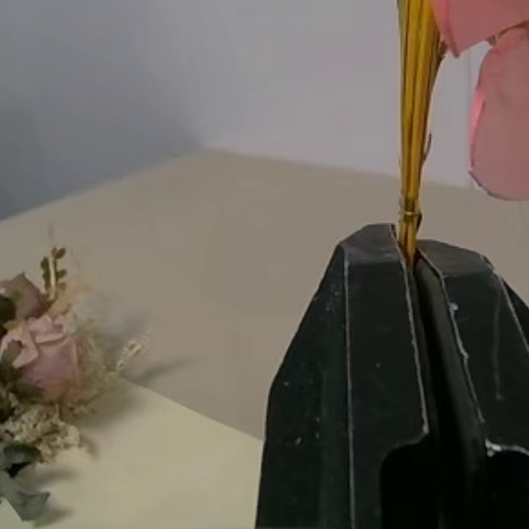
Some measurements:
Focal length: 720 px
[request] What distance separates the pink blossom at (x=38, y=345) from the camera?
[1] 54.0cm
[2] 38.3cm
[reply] [2]
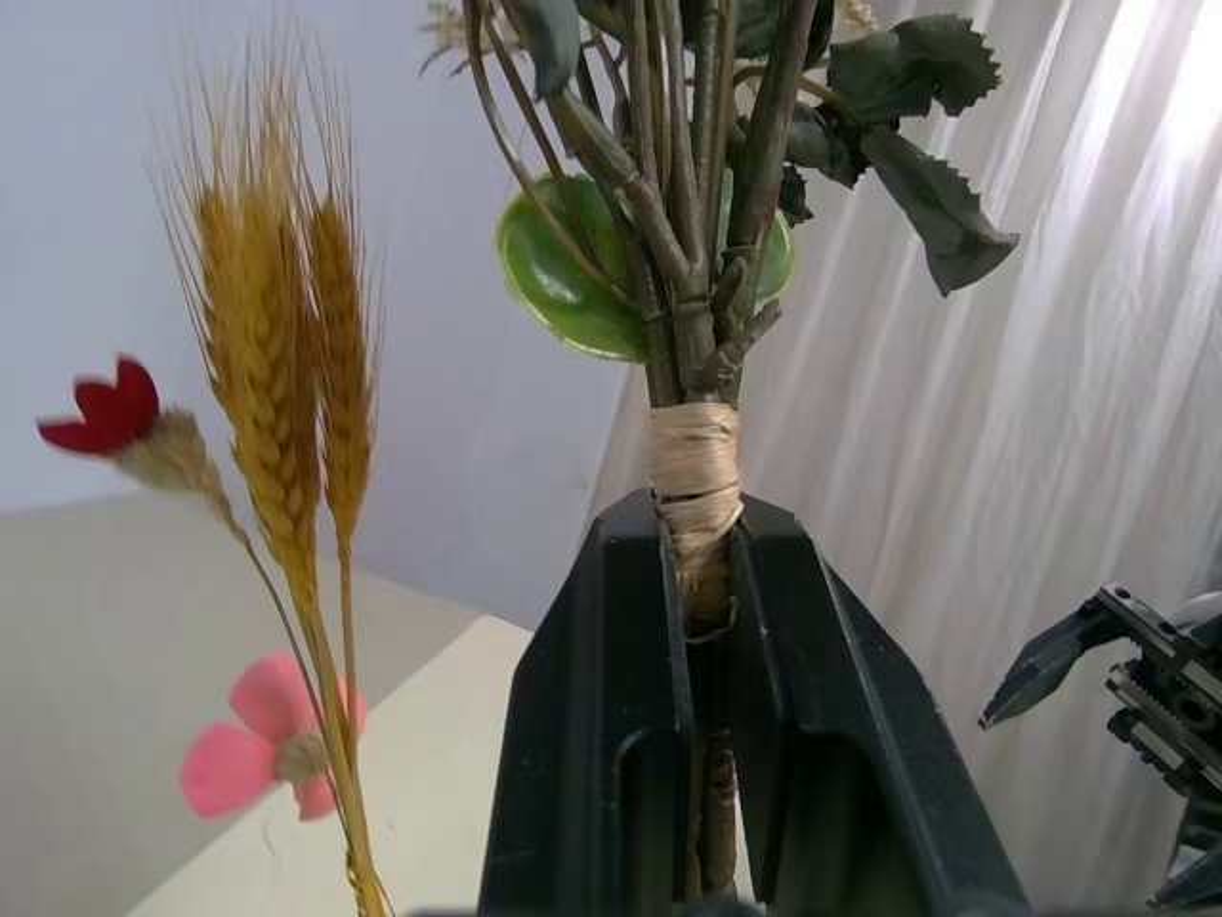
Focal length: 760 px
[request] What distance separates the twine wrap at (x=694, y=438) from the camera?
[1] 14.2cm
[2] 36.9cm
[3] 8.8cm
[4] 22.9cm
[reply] [3]
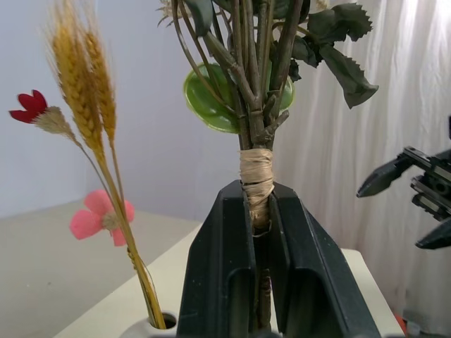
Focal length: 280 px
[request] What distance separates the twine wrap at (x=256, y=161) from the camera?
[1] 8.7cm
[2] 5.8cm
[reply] [1]
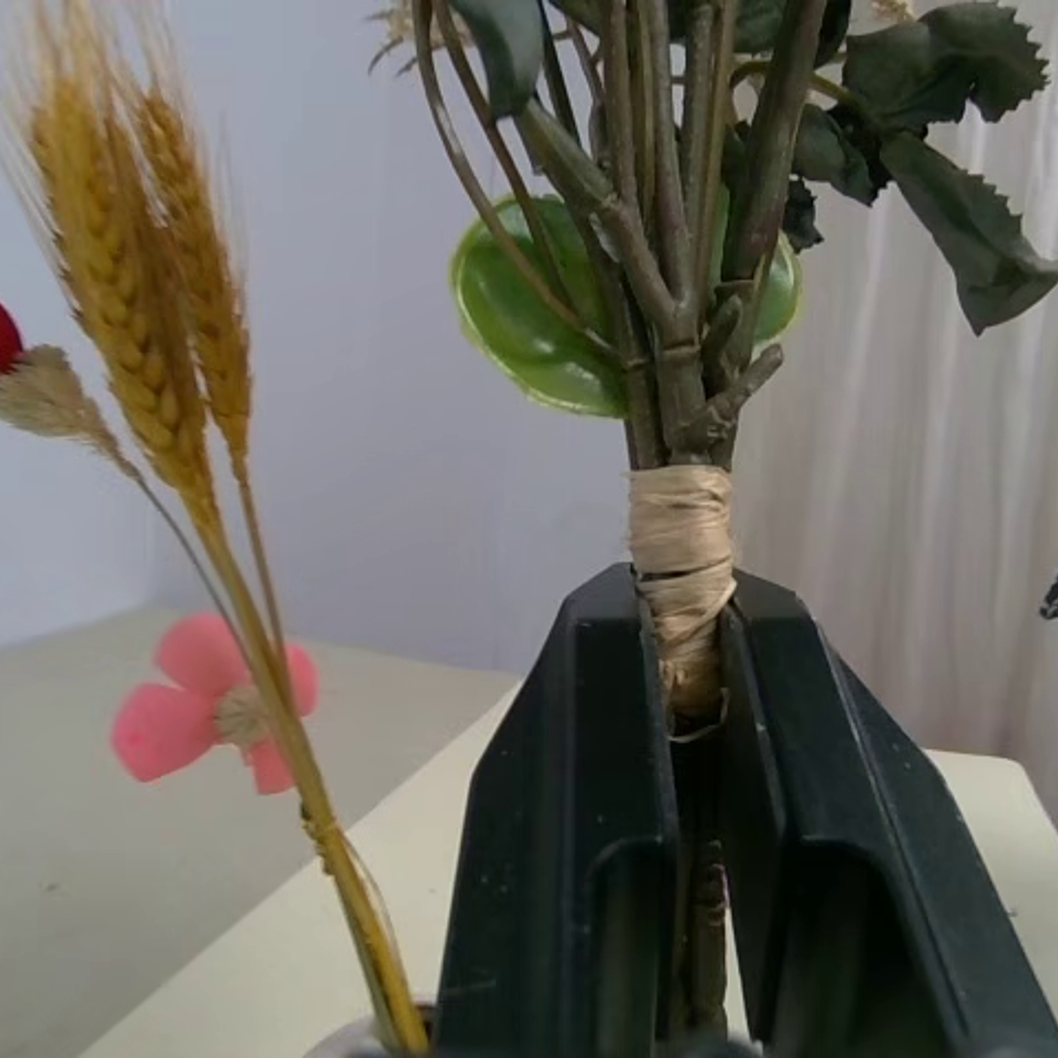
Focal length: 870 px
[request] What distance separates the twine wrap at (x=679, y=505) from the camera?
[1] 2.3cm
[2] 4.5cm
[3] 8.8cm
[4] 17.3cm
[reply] [3]
